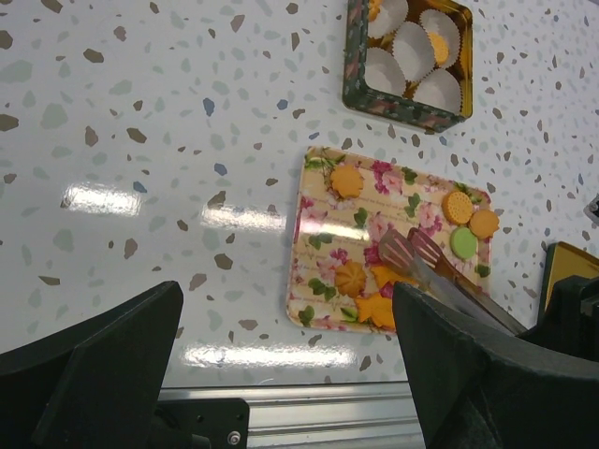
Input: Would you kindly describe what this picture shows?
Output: A gripper's dark fingers are seen over a speckled white surface, with a floral mat holding orange, yellow and green cookie-like pieces and tongs, and a box of white fluted paper cups behind it.
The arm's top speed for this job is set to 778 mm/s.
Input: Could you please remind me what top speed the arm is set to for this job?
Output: The arm's top speed is set to 778 mm/s.
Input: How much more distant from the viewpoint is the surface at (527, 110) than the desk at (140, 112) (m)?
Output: roughly 0.224 metres
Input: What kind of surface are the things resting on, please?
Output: A white, speckled terrazzo-style tabletop
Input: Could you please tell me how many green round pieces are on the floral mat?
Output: There is one green round piece on the floral mat.
